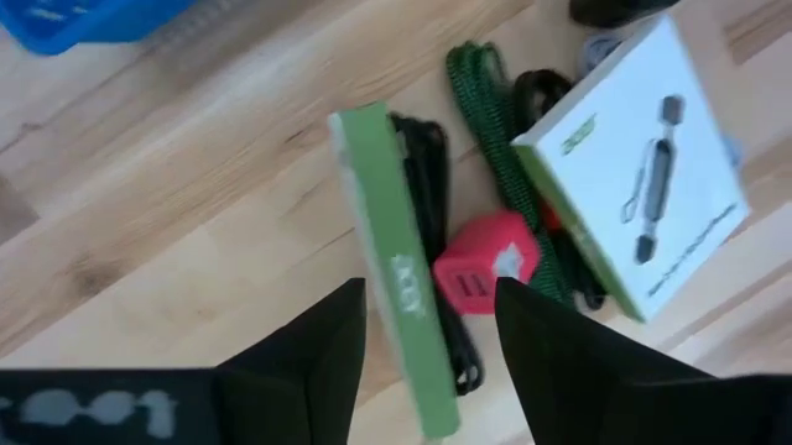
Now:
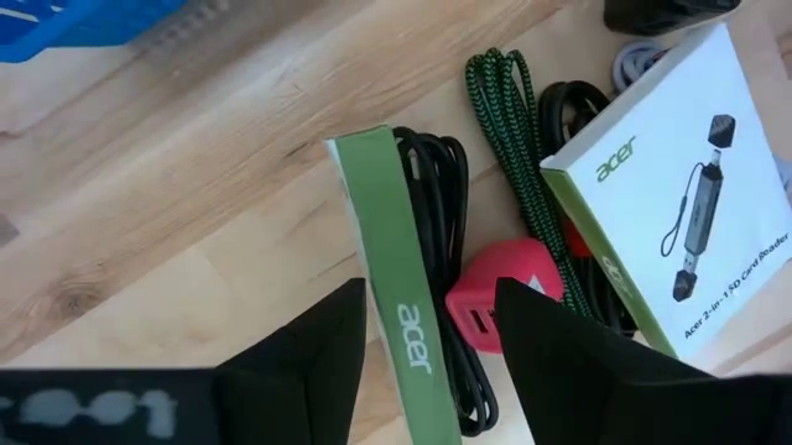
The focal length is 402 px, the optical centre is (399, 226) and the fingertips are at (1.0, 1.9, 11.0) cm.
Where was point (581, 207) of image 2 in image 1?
[550, 179]
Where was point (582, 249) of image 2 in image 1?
[553, 219]
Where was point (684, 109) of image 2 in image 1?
[637, 90]
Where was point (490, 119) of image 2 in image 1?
[470, 103]
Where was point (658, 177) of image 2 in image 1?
[617, 151]
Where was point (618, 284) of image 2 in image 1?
[587, 250]
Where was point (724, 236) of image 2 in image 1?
[680, 204]
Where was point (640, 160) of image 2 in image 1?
[600, 134]
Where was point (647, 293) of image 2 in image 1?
[612, 257]
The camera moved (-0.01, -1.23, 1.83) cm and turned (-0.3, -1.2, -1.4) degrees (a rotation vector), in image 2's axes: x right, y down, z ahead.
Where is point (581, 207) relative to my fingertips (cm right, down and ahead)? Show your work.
Match in image 1: (550, 179)
Lens distortion: small
With the camera's turn undone = (550, 179) rotated by (0.3, 1.2, 1.4) degrees = (561, 180)
Disparity in y = 180 - 207 = -27 px
Pixels from centre = 180 - 226 = -46 px
Depth = (focal length · move down - pixels from centre · move ahead) / disparity = (402 · (-1.23) - (-46) · 1.83) / (-27) = (-494.46 - (-84.18)) / (-27) = -410.28 / (-27) = 15.2 cm
Right of the camera = (x - centre x) · depth / focal length = (581 - 399) · 15.2 / 402 = 6.9 cm
Down from the camera = (y - centre y) · depth / focal length = (207 - 226) · 15.2 / 402 = -0.7 cm
From the fingertips = (right, down, depth) - fingertips = (6.9, -0.7, 15.2) - (1.0, 1.9, 11.0) = (5.9, -2.6, 4.2) cm
Between the fingers? no
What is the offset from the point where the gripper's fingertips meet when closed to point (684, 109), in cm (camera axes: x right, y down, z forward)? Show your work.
Match in image 1: (637, 90)
Lens distortion: small
With the camera's turn undone = (637, 90) rotated by (0.3, 1.2, 1.4) degrees = (652, 92)
Disparity in x = 652 - 684 = -32 px
Pixels from centre = 652 - 399 = 253 px
Depth = (focal length · move right - pixels from centre · move ahead) / disparity = (402 · (-0.01) - 253 · 1.83) / (-32) = (-4.02 - 462.99) / (-32) = -467.01 / (-32) = 14.6 cm
Right of the camera ≈ 10.5 cm
Down from the camera ≈ -4.3 cm
From the fingertips = (right, down, depth) - fingertips = (10.5, -4.3, 14.6) - (1.0, 1.9, 11.0) = (9.5, -6.2, 3.6) cm
Between the fingers? no
